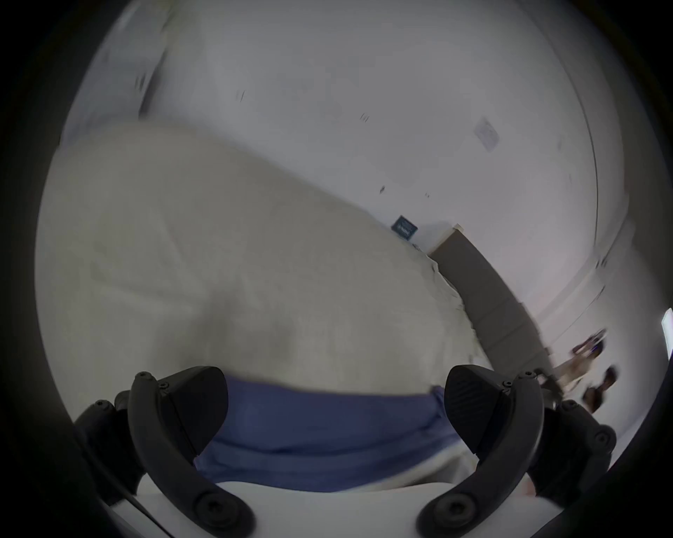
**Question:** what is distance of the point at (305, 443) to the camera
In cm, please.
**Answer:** Around 19.6 cm.

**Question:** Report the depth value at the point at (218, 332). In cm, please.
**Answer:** 23.4 cm or so.

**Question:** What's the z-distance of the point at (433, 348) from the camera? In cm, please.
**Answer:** The camera is 54.6 cm from the point at (433, 348).

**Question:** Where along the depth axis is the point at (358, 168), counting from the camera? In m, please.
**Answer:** 1.013 m, roughly.

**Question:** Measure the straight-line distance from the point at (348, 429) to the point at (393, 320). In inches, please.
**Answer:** 12.8 in or so.

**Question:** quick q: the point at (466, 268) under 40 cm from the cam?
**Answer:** no

